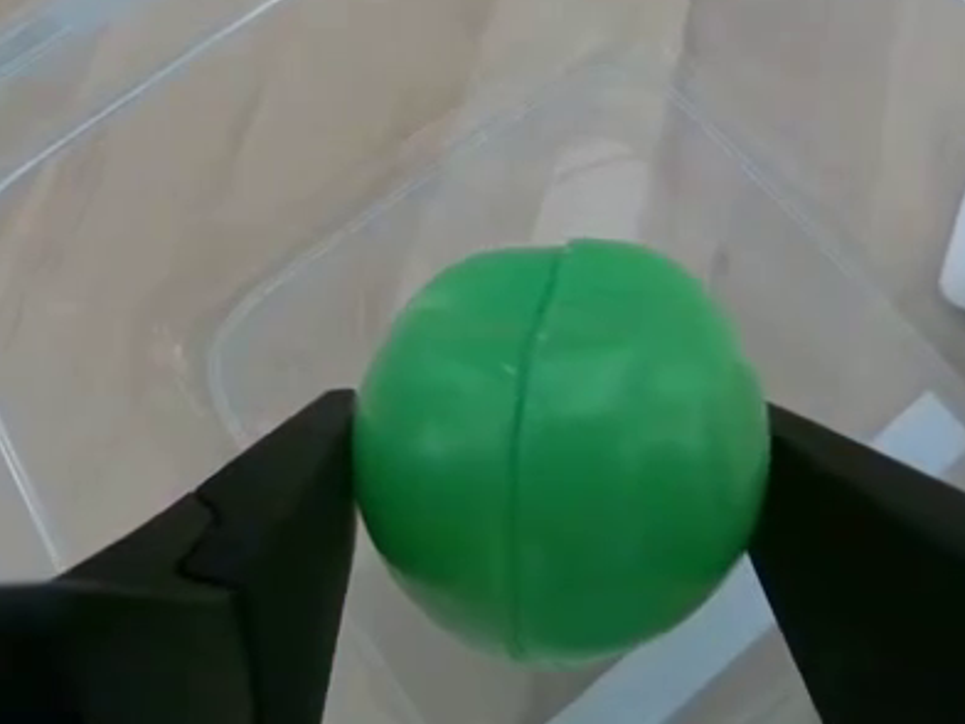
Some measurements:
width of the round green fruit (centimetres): 4.6
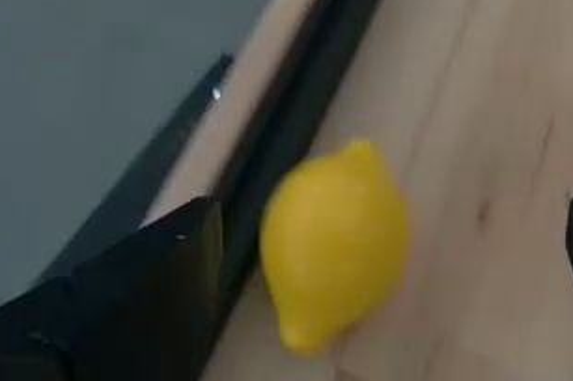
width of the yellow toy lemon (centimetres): 4.7
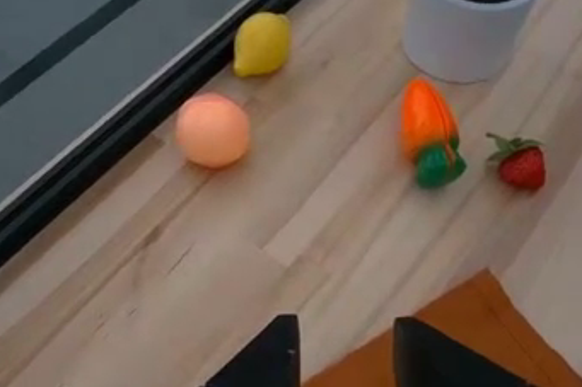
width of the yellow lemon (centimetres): 4.5
